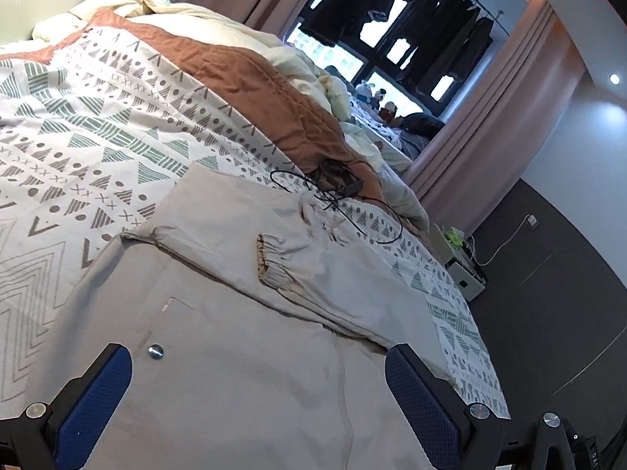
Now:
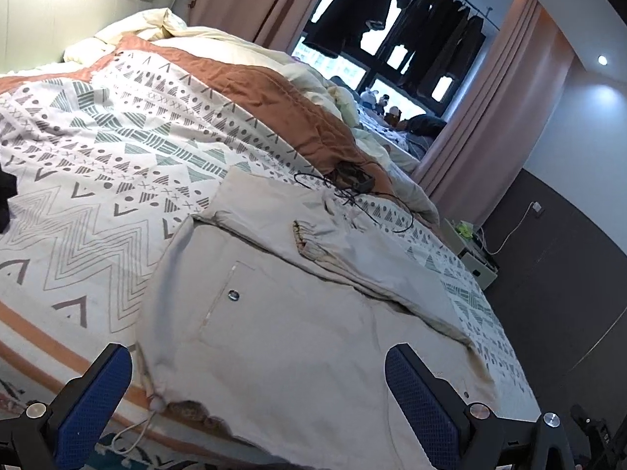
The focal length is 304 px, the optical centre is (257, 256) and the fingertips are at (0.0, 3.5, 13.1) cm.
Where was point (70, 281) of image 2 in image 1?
out of view
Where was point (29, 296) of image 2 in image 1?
out of view
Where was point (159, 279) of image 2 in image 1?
[58, 332]
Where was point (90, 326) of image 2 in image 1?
out of view
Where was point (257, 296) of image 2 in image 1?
[188, 349]
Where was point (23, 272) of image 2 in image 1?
out of view
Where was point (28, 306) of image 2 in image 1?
out of view
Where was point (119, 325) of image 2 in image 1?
[13, 391]
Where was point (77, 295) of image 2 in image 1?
out of view
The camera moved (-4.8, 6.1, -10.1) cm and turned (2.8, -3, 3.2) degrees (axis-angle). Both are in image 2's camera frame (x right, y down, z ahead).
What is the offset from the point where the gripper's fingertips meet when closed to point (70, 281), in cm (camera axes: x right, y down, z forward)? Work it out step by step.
Same point in image 1: out of view, so can't triangulate
Depth ~ 27.6 cm
Right of the camera ~ -19.7 cm
Down from the camera ~ 2.6 cm
Offset = (right, down, depth) - fingertips = (-19.7, 2.6, 27.6) - (0.0, 3.5, 13.1) = (-19.7, -0.9, 14.5) cm
Is that point where the fingertips would close? no
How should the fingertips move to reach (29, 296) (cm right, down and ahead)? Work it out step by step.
Same point in image 1: out of view, so can't triangulate
Depth ~ 23.2 cm
Right of the camera ~ -22.1 cm
Down from the camera ~ 3.9 cm
Offset = (right, down, depth) - fingertips = (-22.1, 3.9, 23.2) - (0.0, 3.5, 13.1) = (-22.1, 0.4, 10.1) cm
Is that point where the fingertips would close? no
